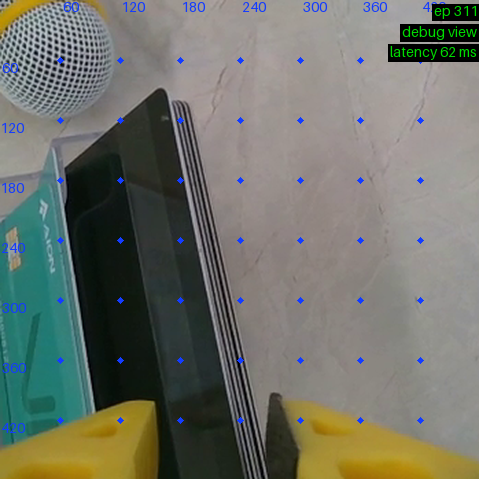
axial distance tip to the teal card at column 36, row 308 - 0.043 metres
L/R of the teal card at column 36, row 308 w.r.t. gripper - Left
